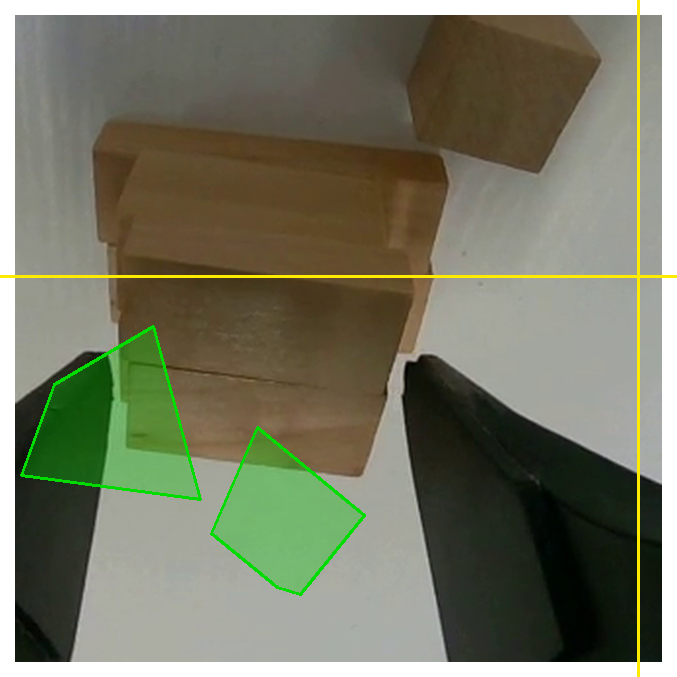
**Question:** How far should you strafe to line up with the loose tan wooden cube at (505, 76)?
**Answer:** right 4.4 cm

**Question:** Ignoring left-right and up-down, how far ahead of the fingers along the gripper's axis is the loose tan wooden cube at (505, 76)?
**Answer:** 3.0 cm

